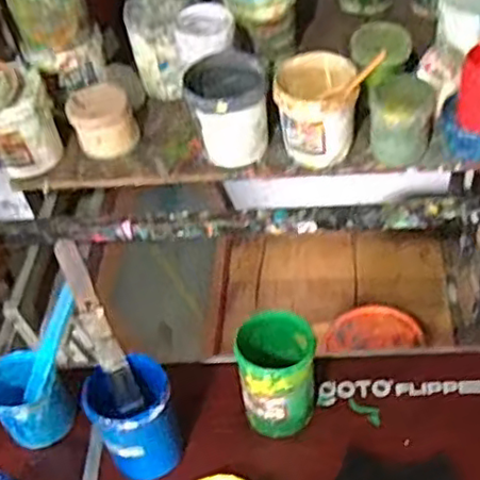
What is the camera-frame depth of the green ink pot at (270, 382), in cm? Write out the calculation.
Edges: (274, 310), (274, 438)
Physical size across the view ≈ 16.6 cm
Apparent size = 438 − 310 = 128 px
Focal length ≈ 700 px
Depth = focal length × physical size / apparent size = 700 × 16.6 / 128 = 90.8 cm
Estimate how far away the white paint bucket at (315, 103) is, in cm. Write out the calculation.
Edges: (315, 50), (315, 170)
Physical size across the view ≈ 18.7 cm
Apparent size = 170 − 50 = 120 px
Depth = focal length × physical size / apparent size = 700 × 18.7 / 120 = 109.1 cm
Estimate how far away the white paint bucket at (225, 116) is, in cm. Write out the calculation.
Edges: (225, 49), (225, 169)
Physical size across the view ≈ 18.5 cm
Apparent size = 169 − 49 = 120 px
Depth = focal length × physical size / apparent size = 700 × 18.5 / 120 = 107.9 cm
